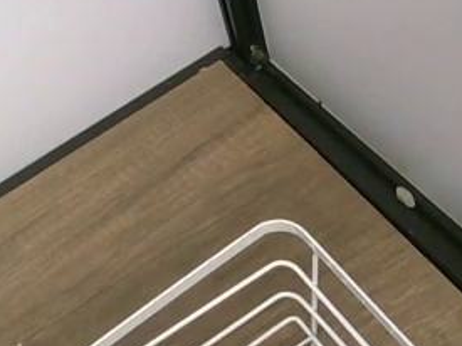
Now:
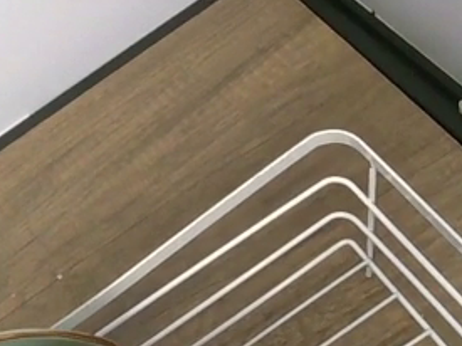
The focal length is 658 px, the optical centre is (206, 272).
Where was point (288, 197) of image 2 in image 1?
[239, 274]
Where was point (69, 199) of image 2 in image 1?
[31, 269]
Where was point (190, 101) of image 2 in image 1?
[149, 180]
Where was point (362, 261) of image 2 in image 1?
[306, 336]
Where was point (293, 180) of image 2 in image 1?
[244, 258]
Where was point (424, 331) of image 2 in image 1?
out of view
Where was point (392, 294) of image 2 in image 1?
out of view
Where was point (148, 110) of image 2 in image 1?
[109, 186]
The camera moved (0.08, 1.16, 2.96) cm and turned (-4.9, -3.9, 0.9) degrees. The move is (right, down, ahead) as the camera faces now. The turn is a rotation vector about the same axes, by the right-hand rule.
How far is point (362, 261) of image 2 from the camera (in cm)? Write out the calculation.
In image 1: (306, 336)
Lens distortion: small
With the camera's turn undone = (306, 336) rotated by (4.9, 3.9, -0.9) degrees = (352, 278)
Disparity in y = 278 - 261 = 17 px
Pixels from centre = 278 - 272 = 6 px
Depth = (focal length * move down - pixels from centre * move ahead) / disparity = (658 * 1.16 - 6 * 2.96) / 17 = (763.28 - 17.76) / 17 = 745.52 / 17 = 43.9 cm
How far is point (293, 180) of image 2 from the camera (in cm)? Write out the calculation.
In image 1: (244, 258)
Lens distortion: small
With the camera's turn undone = (244, 258) rotated by (4.9, 3.9, -0.9) degrees = (289, 200)
Disparity in y = 200 - 180 = 20 px
Pixels from centre = 200 - 272 = -72 px
Depth = (focal length * move down - pixels from centre * move ahead) / disparity = (658 * 1.16 - (-72) * 2.96) / 20 = (763.28 - (-213.12)) / 20 = 976.4 / 20 = 48.8 cm
